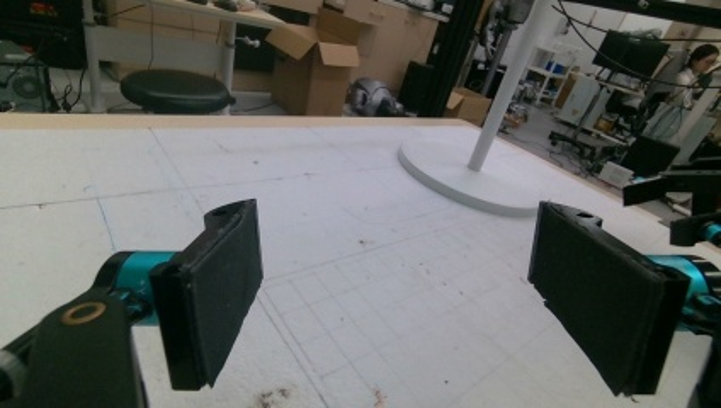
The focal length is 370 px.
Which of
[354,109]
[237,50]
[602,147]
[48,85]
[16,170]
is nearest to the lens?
[16,170]

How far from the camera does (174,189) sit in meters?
0.313

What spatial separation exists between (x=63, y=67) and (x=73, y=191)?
2406mm

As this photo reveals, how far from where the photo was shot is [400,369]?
213 millimetres

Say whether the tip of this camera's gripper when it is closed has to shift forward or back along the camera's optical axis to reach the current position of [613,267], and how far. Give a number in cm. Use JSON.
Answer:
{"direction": "back", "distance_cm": 4.1}

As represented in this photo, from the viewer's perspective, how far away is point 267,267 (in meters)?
0.259

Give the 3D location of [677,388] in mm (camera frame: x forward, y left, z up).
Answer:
(257, -221, -129)

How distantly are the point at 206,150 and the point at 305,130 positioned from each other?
157mm

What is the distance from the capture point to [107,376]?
0.046 meters

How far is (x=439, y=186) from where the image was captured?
1.431 ft

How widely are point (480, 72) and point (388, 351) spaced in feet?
12.470

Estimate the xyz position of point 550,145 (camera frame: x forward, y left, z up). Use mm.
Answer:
(3414, -1759, 544)

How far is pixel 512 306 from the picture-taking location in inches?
11.35

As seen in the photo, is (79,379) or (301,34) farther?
(301,34)

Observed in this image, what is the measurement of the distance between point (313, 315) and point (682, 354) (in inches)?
11.55

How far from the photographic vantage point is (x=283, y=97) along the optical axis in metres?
2.499

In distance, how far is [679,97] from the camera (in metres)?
3.006

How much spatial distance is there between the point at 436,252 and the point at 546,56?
5.348m

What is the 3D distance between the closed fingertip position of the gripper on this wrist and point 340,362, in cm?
12.6

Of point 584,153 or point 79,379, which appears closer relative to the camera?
point 79,379

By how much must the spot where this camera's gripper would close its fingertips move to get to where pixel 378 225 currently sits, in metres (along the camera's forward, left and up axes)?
(0.229, -0.007, -0.012)

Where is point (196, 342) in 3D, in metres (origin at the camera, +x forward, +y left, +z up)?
(0.066, 0.029, -0.025)

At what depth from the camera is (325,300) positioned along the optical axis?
0.806 feet

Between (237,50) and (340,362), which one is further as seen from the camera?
(237,50)

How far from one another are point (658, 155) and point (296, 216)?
3550 millimetres

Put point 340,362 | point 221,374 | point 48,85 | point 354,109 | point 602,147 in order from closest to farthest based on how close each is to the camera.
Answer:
point 221,374, point 340,362, point 48,85, point 354,109, point 602,147

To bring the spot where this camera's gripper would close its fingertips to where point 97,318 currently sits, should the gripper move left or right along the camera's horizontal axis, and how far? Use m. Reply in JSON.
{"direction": "left", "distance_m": 0.050}
